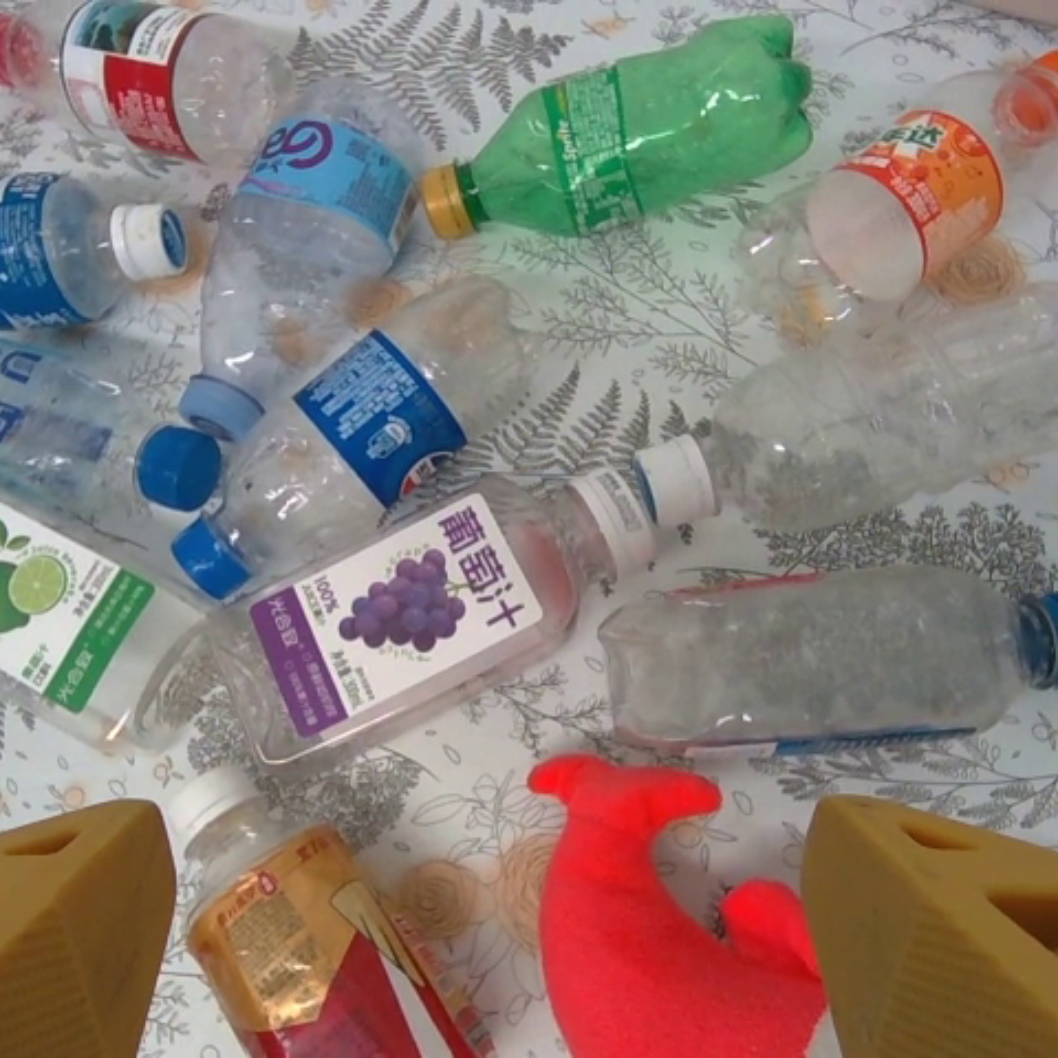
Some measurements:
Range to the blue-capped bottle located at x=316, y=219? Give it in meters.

About 0.354 m.

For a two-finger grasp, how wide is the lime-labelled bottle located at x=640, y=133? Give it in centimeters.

About 5.9 cm.

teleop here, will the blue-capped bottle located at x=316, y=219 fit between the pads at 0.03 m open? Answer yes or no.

No.

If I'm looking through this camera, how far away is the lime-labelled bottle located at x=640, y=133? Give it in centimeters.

About 33.9 cm.

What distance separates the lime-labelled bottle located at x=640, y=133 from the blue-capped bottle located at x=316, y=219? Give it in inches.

About 5.3 in.

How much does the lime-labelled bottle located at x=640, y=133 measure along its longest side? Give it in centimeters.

About 16.0 cm.

